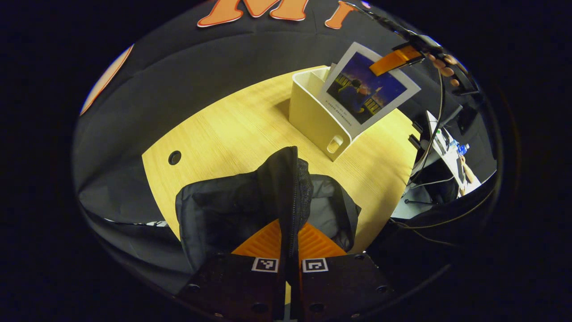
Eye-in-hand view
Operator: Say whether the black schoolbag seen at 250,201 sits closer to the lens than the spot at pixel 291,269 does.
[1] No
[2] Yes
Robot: [1] No
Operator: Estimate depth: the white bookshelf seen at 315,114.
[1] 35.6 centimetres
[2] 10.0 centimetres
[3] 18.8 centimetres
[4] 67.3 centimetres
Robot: [1] 35.6 centimetres
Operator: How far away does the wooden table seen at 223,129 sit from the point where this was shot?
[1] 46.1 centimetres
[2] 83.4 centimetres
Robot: [1] 46.1 centimetres
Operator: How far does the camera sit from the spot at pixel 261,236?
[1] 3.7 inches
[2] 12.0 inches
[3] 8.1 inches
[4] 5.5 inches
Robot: [1] 3.7 inches
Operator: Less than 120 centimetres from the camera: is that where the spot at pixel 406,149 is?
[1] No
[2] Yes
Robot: [2] Yes
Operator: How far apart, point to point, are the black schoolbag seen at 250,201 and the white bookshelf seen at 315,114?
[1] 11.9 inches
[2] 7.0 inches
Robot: [1] 11.9 inches
